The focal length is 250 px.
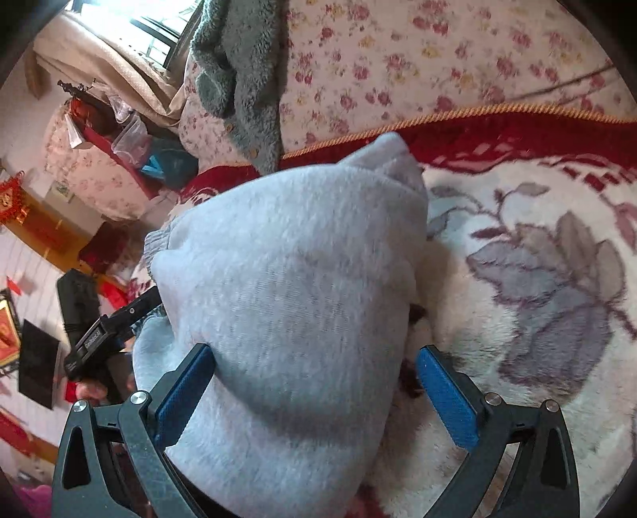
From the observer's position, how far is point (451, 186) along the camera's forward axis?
0.682ft

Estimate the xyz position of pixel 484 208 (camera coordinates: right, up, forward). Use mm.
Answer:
(142, 55, 164)

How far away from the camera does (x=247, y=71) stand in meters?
0.361

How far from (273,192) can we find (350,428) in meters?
0.128

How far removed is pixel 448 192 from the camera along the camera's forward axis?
0.207 meters

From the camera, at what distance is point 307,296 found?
0.105 meters

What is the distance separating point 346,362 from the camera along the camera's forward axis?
10.0 centimetres

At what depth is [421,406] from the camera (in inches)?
4.74

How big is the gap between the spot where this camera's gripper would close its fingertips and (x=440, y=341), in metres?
0.079

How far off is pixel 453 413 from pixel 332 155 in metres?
0.430

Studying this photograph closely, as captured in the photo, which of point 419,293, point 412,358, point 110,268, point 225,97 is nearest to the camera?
point 412,358

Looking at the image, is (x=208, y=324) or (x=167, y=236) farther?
(x=167, y=236)

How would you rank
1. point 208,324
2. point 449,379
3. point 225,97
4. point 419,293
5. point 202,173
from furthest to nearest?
point 202,173 > point 225,97 > point 419,293 > point 208,324 > point 449,379

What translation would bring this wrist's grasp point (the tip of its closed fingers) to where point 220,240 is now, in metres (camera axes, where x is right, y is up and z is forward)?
(-0.055, 0.056, 0.002)

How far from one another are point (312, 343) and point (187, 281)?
0.080 meters

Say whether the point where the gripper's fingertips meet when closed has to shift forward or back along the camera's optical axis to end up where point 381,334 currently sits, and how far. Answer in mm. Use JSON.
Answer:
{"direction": "back", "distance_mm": 19}

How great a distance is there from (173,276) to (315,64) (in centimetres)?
42.9

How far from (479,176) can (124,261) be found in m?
1.741

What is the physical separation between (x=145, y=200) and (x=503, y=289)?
1734 mm

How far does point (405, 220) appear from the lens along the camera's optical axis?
129mm

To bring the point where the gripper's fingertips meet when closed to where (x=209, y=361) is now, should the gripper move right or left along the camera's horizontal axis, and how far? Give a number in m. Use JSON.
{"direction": "left", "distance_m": 0.050}

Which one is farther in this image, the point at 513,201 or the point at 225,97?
the point at 225,97

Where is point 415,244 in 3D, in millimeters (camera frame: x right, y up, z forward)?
(60, 18, 136)

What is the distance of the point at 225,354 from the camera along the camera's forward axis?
102 mm

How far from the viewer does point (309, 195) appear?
0.391ft

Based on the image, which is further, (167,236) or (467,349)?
(167,236)

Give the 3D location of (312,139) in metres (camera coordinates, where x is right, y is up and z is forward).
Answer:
(-0.004, 0.262, 0.423)
